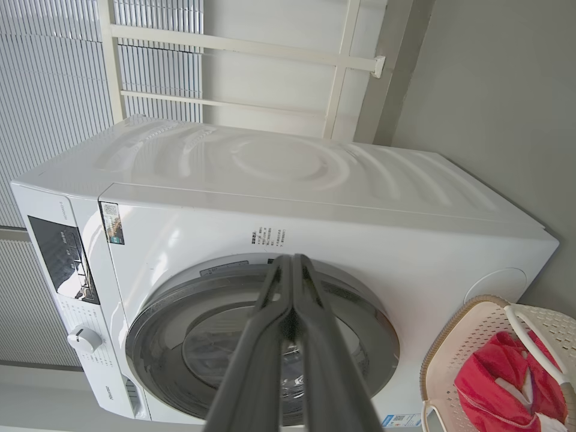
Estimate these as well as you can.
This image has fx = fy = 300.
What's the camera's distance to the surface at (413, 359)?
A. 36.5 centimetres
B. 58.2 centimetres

B

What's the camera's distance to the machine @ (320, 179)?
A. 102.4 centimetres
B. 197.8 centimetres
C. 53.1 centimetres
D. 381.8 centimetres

C

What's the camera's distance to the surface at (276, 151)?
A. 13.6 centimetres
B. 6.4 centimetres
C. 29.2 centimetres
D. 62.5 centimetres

D

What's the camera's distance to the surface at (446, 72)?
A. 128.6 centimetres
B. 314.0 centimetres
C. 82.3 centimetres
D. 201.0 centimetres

C

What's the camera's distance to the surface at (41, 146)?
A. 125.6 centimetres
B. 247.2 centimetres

A

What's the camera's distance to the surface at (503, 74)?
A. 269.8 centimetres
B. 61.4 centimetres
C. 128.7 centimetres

B

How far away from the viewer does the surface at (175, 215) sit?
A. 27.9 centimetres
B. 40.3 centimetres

B

